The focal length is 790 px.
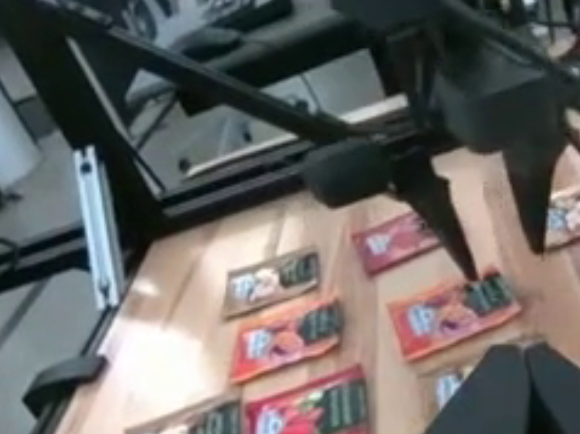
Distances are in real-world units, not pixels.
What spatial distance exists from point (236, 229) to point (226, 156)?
0.551ft

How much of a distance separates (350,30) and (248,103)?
40.0cm

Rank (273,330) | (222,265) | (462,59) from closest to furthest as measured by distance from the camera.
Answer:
(462,59) → (273,330) → (222,265)

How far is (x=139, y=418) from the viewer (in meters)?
0.531

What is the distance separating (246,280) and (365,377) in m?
0.194

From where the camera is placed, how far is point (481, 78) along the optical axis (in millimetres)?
373

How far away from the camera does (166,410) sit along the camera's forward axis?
522mm

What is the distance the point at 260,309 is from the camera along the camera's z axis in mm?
589

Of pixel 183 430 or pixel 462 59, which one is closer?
pixel 462 59

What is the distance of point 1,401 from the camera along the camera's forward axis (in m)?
2.587

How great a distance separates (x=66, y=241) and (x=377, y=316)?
1.408 ft

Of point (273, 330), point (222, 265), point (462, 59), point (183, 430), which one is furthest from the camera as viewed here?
point (222, 265)

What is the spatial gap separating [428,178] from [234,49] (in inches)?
28.42

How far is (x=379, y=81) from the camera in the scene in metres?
1.127

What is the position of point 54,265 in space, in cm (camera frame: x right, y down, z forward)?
(-22.2, 4.8, 82.3)

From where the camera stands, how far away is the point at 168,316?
641 millimetres

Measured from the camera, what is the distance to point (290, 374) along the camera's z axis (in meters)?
0.502

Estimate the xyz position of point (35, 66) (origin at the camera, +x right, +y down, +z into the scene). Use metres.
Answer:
(-0.212, -0.128, 0.733)

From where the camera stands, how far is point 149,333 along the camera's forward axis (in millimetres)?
630

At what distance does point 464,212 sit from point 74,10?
1.220 ft

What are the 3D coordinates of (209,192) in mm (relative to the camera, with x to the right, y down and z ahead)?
(-73, -23, 797)

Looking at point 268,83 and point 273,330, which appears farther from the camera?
point 268,83
